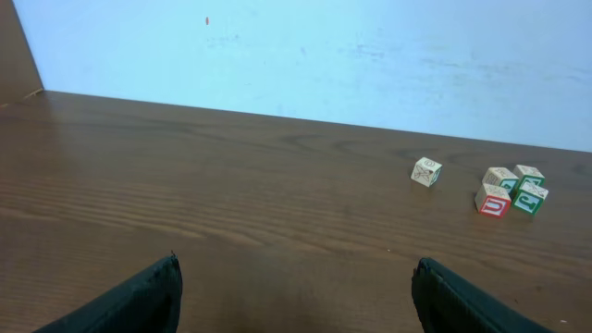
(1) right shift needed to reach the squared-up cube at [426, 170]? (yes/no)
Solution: Yes.
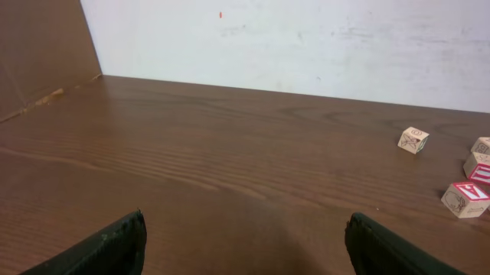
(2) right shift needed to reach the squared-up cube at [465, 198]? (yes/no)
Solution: Yes.
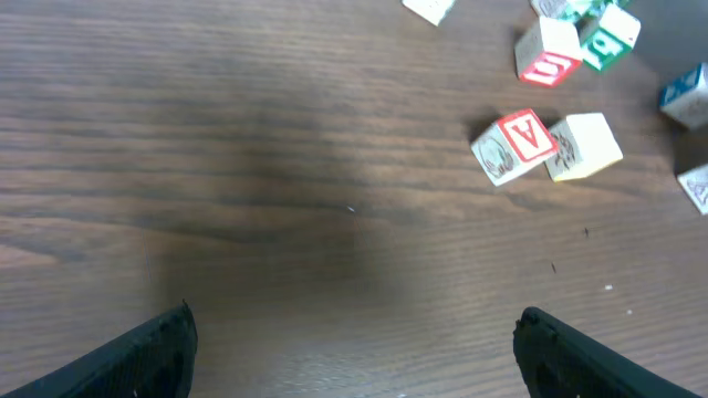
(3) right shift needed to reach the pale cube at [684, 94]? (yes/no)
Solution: Yes.
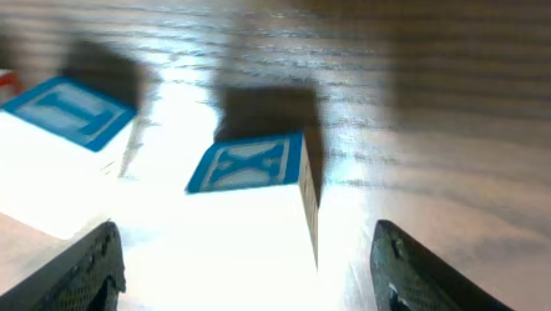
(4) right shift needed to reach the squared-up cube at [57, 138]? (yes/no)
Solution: No.
